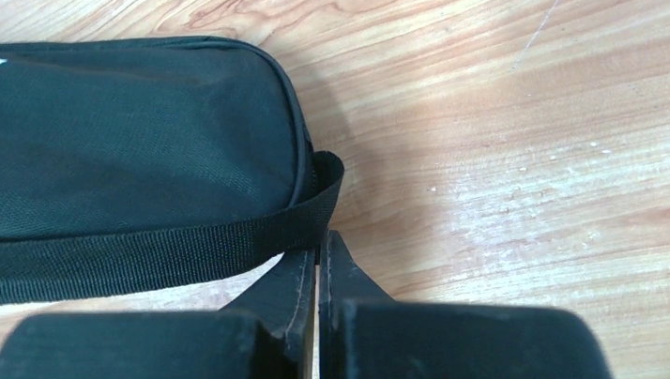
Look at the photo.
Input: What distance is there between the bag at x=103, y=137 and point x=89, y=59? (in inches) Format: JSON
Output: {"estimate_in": 1.8}
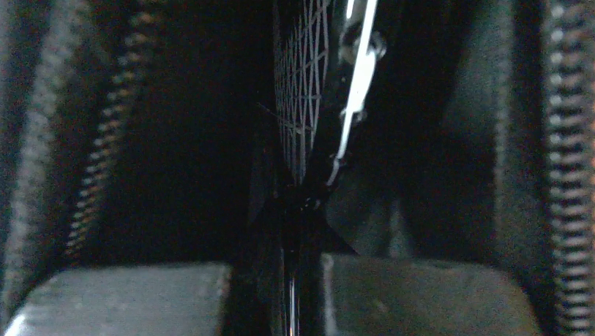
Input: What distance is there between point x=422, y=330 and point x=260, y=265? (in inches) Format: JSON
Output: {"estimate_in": 1.9}
